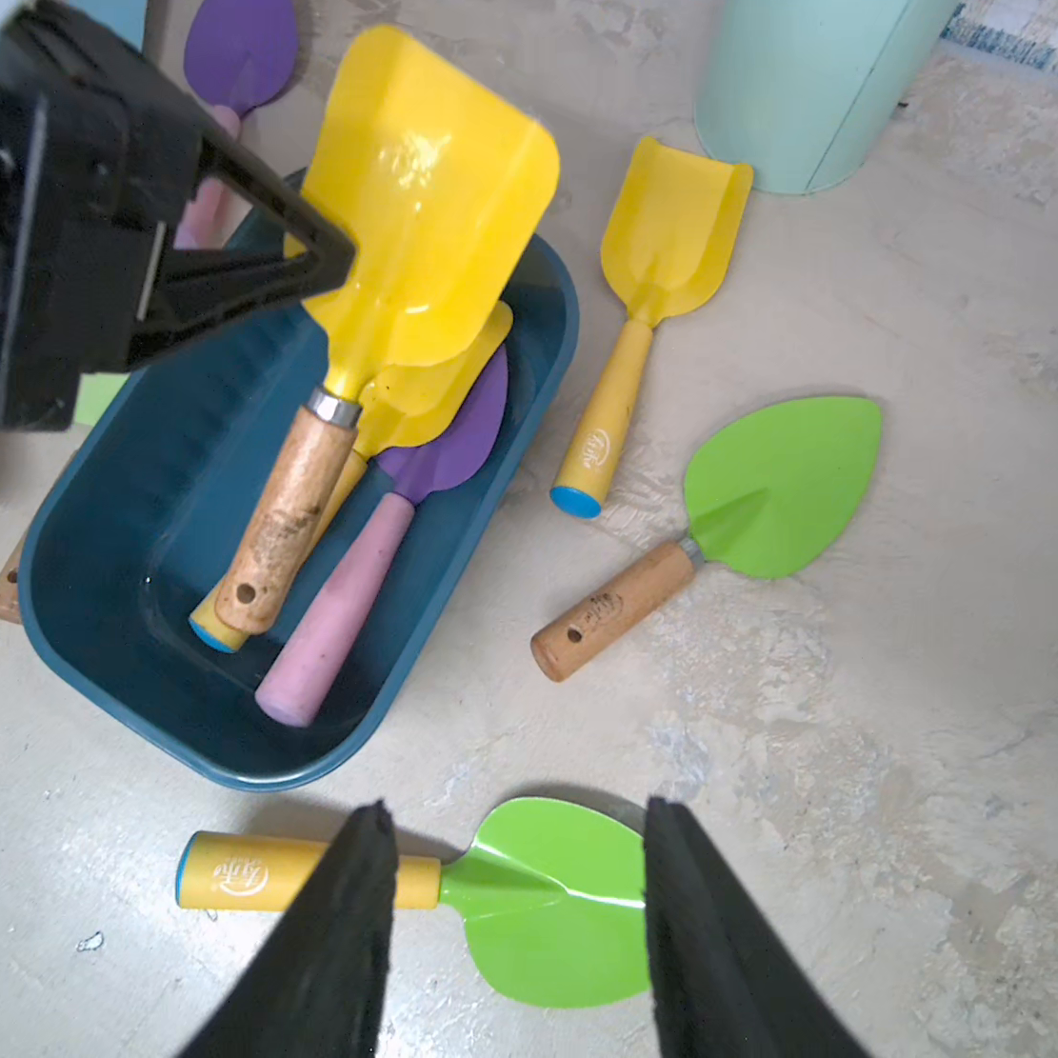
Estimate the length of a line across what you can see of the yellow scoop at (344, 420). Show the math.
True size ≈ 18.9 cm
Opposite edges: (273, 622), (466, 75)
Size in pixels = √((466 - 273)² + (622 - 75)²) = 580 px
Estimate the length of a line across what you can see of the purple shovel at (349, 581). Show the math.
True size ≈ 19.2 cm
Opposite edges: (263, 710), (505, 348)
Size in pixels = √((505 - 263)² + (710 - 348)²) = 435 px
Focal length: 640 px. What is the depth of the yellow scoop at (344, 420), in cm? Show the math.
Depth = focal length × true size / size in pixels = 640 × 18.9 / 580 = 20.9 cm
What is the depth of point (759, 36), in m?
0.32
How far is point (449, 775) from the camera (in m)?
0.29
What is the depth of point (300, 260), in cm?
20.2
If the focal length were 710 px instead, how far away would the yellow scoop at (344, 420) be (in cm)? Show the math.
Depth = focal length × true size / size in pixels = 710 × 18.9 / 580 = 23.1 cm
